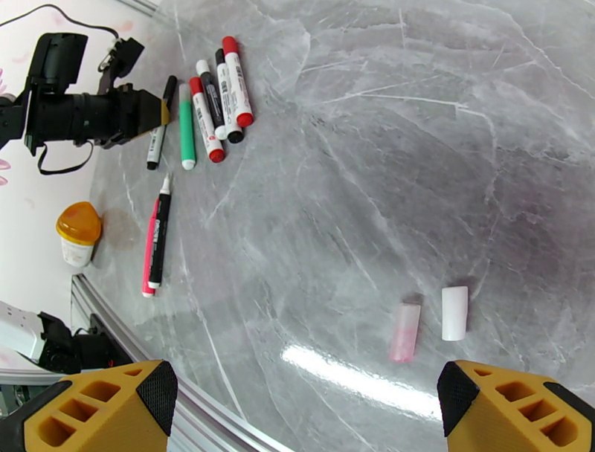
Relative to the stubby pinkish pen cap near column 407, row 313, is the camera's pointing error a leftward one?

Yes.

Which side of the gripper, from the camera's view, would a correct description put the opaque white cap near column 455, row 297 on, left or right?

Right.

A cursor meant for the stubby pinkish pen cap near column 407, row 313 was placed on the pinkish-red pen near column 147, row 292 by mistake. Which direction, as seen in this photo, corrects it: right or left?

Right.

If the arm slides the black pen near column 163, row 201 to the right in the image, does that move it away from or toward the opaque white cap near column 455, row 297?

Toward.

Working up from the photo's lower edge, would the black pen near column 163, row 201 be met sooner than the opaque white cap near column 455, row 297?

No.

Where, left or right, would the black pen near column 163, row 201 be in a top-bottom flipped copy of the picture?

Left.

